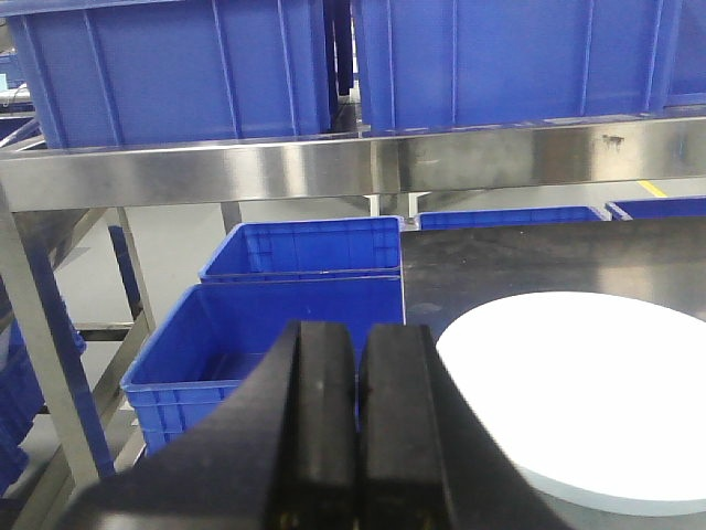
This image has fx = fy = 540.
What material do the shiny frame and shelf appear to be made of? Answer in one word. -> Metal
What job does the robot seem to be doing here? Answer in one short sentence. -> It seems to be handling a white plate near some blue crates.
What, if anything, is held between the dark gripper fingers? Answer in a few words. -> Nothing that can be seen
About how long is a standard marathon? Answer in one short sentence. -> A standard marathon is about 42.2 kilometres long.
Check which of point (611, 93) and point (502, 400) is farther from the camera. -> Point (611, 93)
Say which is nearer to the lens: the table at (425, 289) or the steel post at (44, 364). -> The table
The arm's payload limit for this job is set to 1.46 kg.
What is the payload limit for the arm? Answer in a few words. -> 1.46 kg
